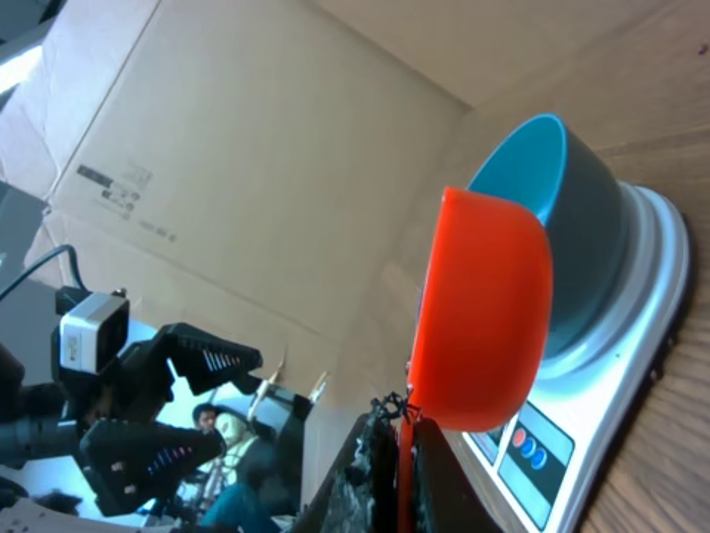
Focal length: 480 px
Compute the lateral displacement of the small white digital kitchen scale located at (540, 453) from the center of the fingertips. Report lengths in inches. Number only. Use signs: + is left.

-3.1

Is the blue bowl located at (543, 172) inside 20 inches of the manipulator's finger tips?

Yep

In the gripper frame, what's the up/down move from the current aim to the small white digital kitchen scale? Report lengths in inches. Number only. Use signs: + is up.

-6.0

how far is the small white digital kitchen scale in front of gripper along the direction its pointing
Report lengths in inches. Number only.

5.7

